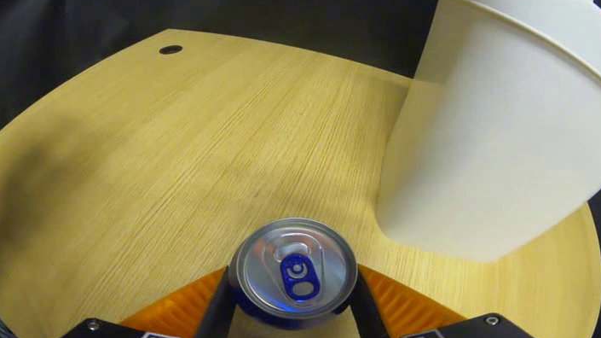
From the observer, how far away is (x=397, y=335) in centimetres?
7.5

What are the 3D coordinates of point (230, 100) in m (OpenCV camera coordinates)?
(-0.109, -0.122, 0.408)

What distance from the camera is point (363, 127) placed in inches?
15.60

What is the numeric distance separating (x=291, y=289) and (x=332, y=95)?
40.2cm

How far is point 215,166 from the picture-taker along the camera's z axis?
308 mm

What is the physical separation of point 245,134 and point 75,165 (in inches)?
9.42

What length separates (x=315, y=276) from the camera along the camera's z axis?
0.11 meters

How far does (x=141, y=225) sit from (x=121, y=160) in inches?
4.43

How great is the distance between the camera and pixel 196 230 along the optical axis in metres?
0.24

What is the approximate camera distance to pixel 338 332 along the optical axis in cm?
18.7

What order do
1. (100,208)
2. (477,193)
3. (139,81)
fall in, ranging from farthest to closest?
(139,81) > (100,208) > (477,193)

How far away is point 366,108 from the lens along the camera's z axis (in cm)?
43.2

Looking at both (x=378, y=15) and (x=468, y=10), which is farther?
(x=378, y=15)

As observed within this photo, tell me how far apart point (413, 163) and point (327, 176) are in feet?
0.41

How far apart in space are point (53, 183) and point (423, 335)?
0.39 metres

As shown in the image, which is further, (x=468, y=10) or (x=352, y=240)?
(x=352, y=240)

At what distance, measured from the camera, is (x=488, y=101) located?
13.3 centimetres

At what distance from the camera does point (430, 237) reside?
0.24 metres

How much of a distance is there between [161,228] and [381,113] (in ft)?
1.22

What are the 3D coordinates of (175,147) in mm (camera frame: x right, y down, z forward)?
(-158, -30, 321)

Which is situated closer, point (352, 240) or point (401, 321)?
point (401, 321)

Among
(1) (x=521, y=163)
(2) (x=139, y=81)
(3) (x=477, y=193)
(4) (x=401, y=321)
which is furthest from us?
(2) (x=139, y=81)

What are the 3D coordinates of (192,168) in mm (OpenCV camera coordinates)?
(-125, 0, 300)
